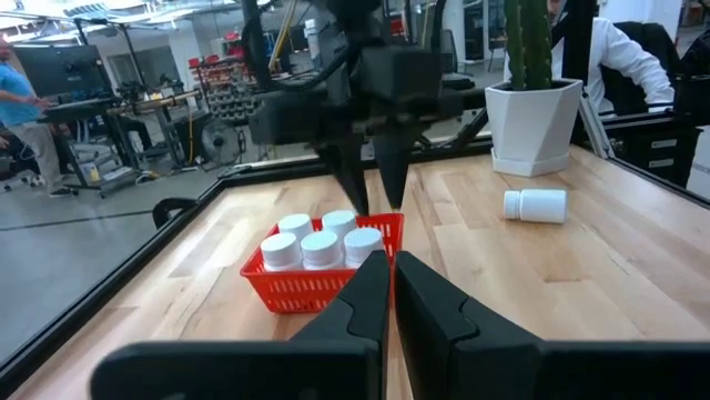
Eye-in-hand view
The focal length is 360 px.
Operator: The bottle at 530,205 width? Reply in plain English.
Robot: Looks like 1.5 in.
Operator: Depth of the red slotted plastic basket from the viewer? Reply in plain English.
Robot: Approximately 13.2 in.
